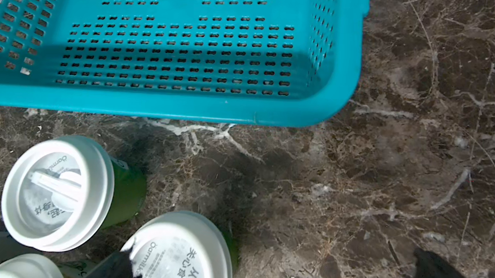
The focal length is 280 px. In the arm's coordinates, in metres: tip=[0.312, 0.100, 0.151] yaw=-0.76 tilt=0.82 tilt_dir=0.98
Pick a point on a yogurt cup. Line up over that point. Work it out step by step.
Yogurt cup: at (71, 191)
Going straight down, the gripper lands at: (302, 231)
Offset right in the image ≈ -0.150 m
Offset up in the image ≈ 0.024 m
Image right, in the arm's axes = (cos(yaw), sin(yaw)) = (cos(-0.76), sin(-0.76)) = (0.725, -0.689)
Image up, in the arm's axes = (-sin(yaw), cos(yaw)) = (0.689, 0.725)
Move = offset right · image right + offset up · image up = -0.150 · (0.725, -0.689) + 0.024 · (0.689, 0.725) = (-0.092, 0.121) m
New position = tip + move = (0.312, 0.100) + (-0.092, 0.121) = (0.220, 0.221) m
Length of the move = √((-0.092)² + 0.121²) = 0.152 m
Already lined up (within 0.02 m)? 0.152 ≥ 0.02, so no
